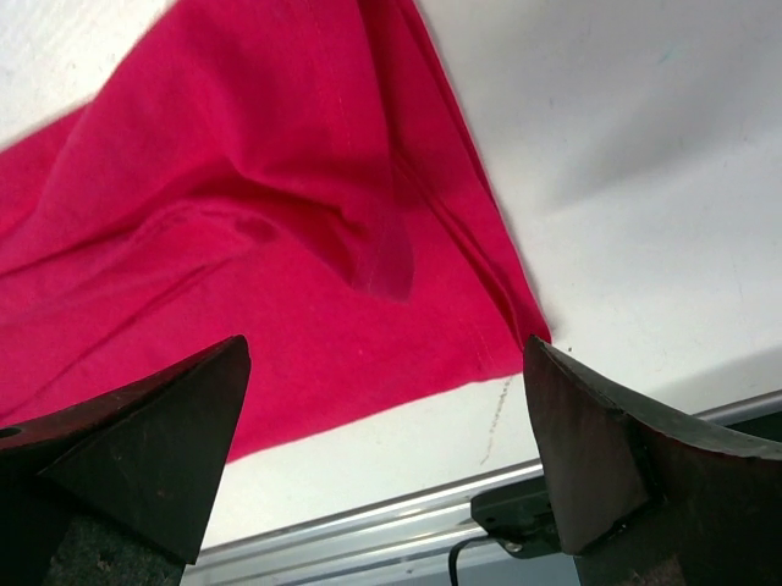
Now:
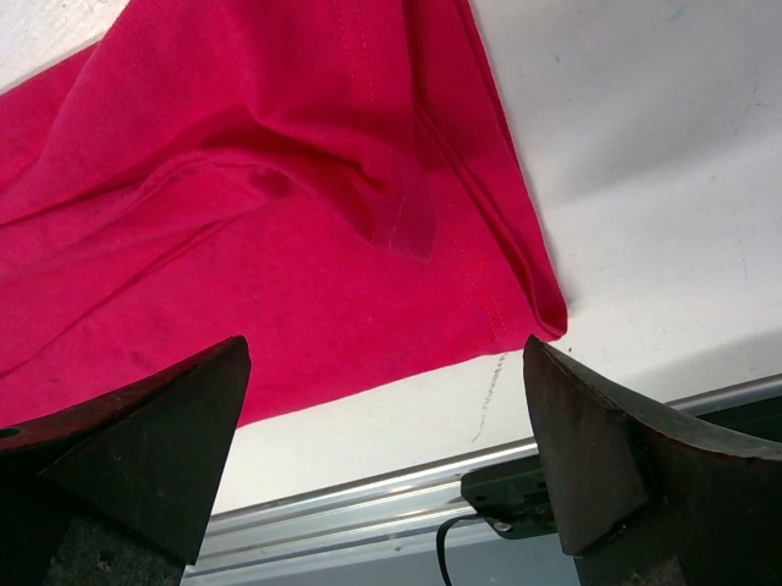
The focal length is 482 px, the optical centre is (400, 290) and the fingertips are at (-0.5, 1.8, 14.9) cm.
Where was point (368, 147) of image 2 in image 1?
[347, 193]
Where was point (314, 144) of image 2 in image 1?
[295, 193]
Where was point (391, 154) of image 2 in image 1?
[369, 199]
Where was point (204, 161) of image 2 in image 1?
[192, 210]
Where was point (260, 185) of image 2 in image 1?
[246, 231]
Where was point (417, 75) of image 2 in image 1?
[392, 124]
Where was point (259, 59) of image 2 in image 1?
[244, 117]
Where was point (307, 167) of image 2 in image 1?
[289, 214]
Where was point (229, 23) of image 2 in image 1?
[210, 85]
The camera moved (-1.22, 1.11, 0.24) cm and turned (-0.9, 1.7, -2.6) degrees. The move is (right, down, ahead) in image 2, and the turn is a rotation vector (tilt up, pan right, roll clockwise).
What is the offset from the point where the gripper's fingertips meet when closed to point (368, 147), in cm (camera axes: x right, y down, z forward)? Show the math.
In image 1: (347, 193)
Lens distortion: small
Corrected for the turn = (347, 193) rotated by (0.9, -1.7, 2.6) degrees = (337, 182)
Parallax in y = 182 - 147 = 35 px
Pixels from centre = 182 - 290 = -108 px
Depth = (focal length × move down - pixels from centre × move ahead) / parallax = (482 × 1.11 - (-108) × 0.24) / 35 = (535.02 - (-25.92)) / 35 = 560.94 / 35 = 16.0 cm
Right of the camera = (x - centre x) × depth / focal length = (368 - 400) × 16.0 / 482 = -1.1 cm
Down from the camera = (y - centre y) × depth / focal length = (147 - 290) × 16.0 / 482 = -4.7 cm
Offset = (right, down, depth) - fingertips = (-1.1, -4.7, 16.0) - (-0.5, 1.8, 14.9) = (-0.6, -6.5, 1.1) cm
Between the fingers? no
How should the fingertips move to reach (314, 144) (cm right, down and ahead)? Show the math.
In image 1: (295, 193)
Lens distortion: small
Corrected for the turn = (295, 193) rotated by (0.9, -1.7, 2.6) degrees = (284, 179)
Parallax in y = 179 - 144 = 35 px
Pixels from centre = 179 - 290 = -111 px
Depth = (focal length × move down - pixels from centre × move ahead) / parallax = (482 × 1.11 - (-111) × 0.24) / 35 = (535.02 - (-26.64)) / 35 = 561.66 / 35 = 16.0 cm
Right of the camera = (x - centre x) × depth / focal length = (314 - 400) × 16.0 / 482 = -2.9 cm
Down from the camera = (y - centre y) × depth / focal length = (144 - 290) × 16.0 / 482 = -4.8 cm
Offset = (right, down, depth) - fingertips = (-2.9, -4.8, 16.0) - (-0.5, 1.8, 14.9) = (-2.4, -6.6, 1.1) cm
Between the fingers? no
